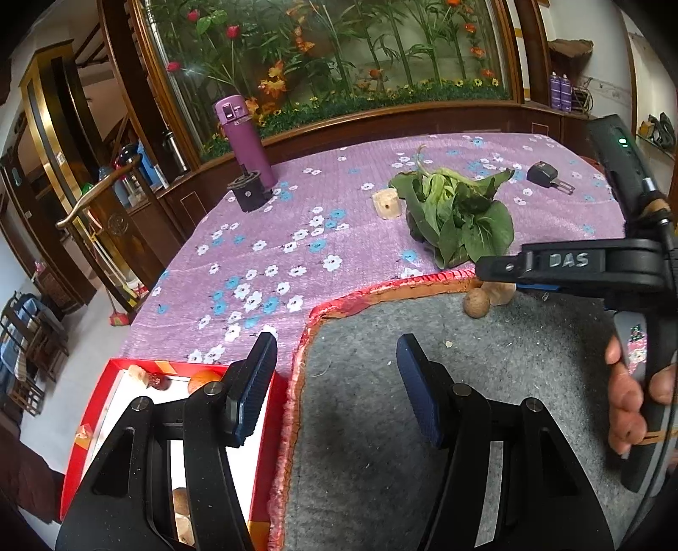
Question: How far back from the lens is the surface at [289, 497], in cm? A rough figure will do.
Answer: Roughly 13 cm

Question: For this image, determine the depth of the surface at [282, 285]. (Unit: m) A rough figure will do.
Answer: Roughly 0.29 m

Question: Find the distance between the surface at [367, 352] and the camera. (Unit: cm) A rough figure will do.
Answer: Roughly 20 cm

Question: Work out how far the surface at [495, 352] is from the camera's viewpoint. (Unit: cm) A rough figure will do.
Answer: Roughly 17 cm

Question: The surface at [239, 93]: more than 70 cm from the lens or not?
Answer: Yes

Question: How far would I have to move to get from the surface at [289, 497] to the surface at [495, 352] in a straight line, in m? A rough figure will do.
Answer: Roughly 0.18 m

